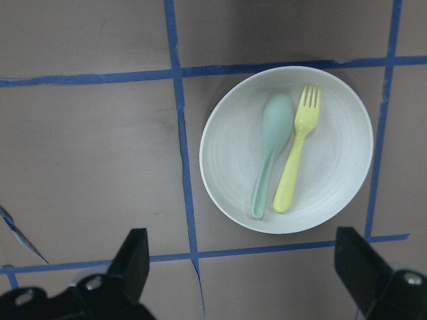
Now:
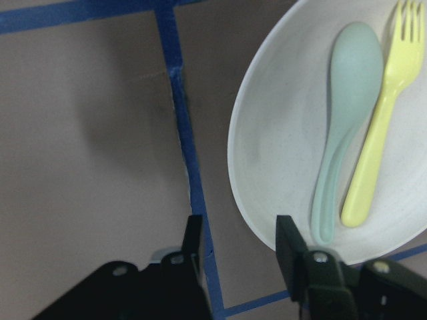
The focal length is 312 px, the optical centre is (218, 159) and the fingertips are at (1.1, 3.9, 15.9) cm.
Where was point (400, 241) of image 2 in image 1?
[309, 226]
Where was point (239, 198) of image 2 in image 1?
[206, 179]
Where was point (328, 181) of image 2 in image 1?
[262, 180]
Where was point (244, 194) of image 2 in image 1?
[211, 179]
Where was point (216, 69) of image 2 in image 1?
[201, 109]
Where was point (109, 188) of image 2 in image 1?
[140, 163]
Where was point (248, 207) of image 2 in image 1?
[213, 187]
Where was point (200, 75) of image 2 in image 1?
[193, 111]
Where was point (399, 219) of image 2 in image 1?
[311, 213]
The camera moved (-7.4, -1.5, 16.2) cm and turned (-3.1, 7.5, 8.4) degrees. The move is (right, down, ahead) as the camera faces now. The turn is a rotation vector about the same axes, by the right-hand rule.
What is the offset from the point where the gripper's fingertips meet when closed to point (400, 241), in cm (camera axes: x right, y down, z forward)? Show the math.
Same point in image 1: (309, 226)
Lens distortion: small
Without the rotation = (309, 226) rotated by (3.1, -7.5, -8.4) degrees = (273, 196)
Shift in x = 273 − 400 = -127 px
Pixels from centre = 273 − 218 = 55 px
Depth = (focal length × move right − pixels from centre × move ahead) ÷ shift = (312 × (-7.4) − 55 × 16.2) ÷ (-127) = (-2308.8 − 891) ÷ (-127) = -3199.8 ÷ (-127) = 25.2 cm
Right of the camera = (x − centre x) × depth ÷ focal length = (400 − 218) × 25.2 ÷ 312 = 14.7 cm
Down from the camera = (y − centre y) × depth ÷ focal length = (241 − 159) × 25.2 ÷ 312 = 6.6 cm
From the fingertips = (right, down, depth) − fingertips = (14.7, 6.6, 25.2) − (1.1, 3.9, 15.9) = (13.6, 2.7, 9.3) cm
Would closing now pinch that exact spot? no
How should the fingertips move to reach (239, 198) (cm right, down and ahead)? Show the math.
Same point in image 1: (206, 179)
Lens distortion: small
Without the rotation = (206, 179) rotated by (3.1, -7.5, -8.4) degrees = (167, 167)
Shift in x = 167 − 239 = -72 px
Pixels from centre = 167 − 218 = -51 px
Depth = (focal length × move right − pixels from centre × move ahead) ÷ shift = (312 × (-7.4) − (-51) × 16.2) ÷ (-72) = (-2308.8 − (-826.2)) ÷ (-72) = -1482.6 ÷ (-72) = 20.6 cm
Right of the camera = (x − centre x) × depth ÷ focal length = (239 − 218) × 20.6 ÷ 312 = 1.4 cm
Down from the camera = (y − centre y) × depth ÷ focal length = (198 − 159) × 20.6 ÷ 312 = 2.6 cm
From the fingertips = (right, down, depth) − fingertips = (1.4, 2.6, 20.6) − (1.1, 3.9, 15.9) = (0.3, -1.3, 4.7) cm
Would closing now pinch that exact spot? no
